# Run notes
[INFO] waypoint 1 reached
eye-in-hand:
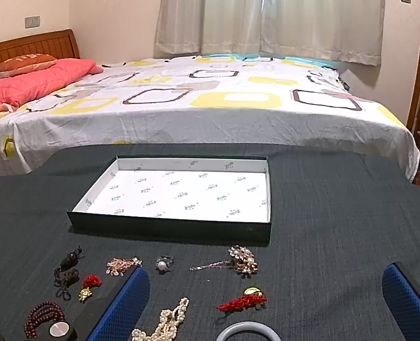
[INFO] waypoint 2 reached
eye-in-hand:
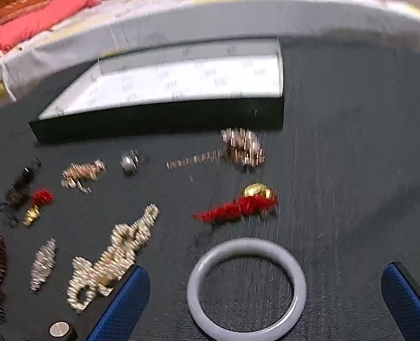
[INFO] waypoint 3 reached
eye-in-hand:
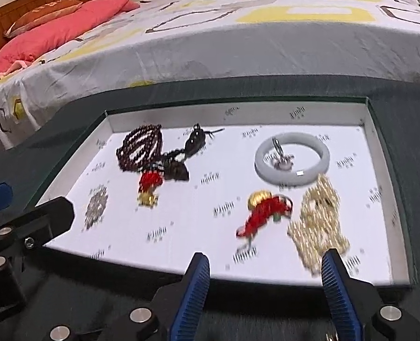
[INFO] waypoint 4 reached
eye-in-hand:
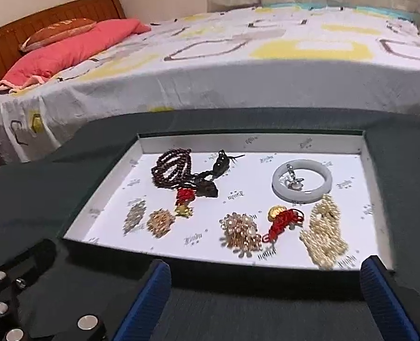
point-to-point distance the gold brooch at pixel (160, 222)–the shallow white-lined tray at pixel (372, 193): 22.8 cm
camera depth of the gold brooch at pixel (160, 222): 30.5 cm
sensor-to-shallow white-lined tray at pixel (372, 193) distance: 26.4 cm
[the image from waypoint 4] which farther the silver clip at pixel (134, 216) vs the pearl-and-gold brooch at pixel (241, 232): the silver clip
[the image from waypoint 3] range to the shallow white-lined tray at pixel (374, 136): 23.1 cm
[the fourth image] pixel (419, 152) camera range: 33.1 cm
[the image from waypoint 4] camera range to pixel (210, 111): 55.5 cm
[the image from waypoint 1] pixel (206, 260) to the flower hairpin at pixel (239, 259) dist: 4.7 cm
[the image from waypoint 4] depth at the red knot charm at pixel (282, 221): 26.5 cm
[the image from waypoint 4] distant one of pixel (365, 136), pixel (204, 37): pixel (204, 37)
